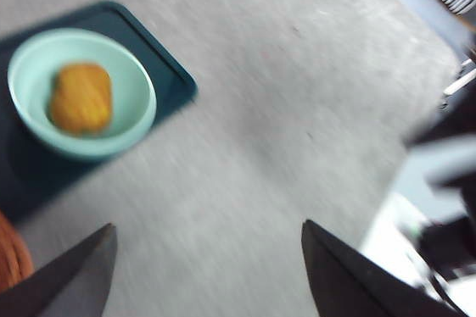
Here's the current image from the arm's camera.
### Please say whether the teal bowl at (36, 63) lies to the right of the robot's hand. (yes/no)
No.

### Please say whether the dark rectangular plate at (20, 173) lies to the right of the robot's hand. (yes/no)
No.

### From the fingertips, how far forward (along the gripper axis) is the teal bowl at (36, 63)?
Approx. 24.9 centimeters.

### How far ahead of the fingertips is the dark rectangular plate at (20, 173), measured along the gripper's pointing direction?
Approx. 19.8 centimeters.

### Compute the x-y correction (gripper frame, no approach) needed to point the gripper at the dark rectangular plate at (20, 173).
Left by 16.5 centimeters and down by 7.3 centimeters.

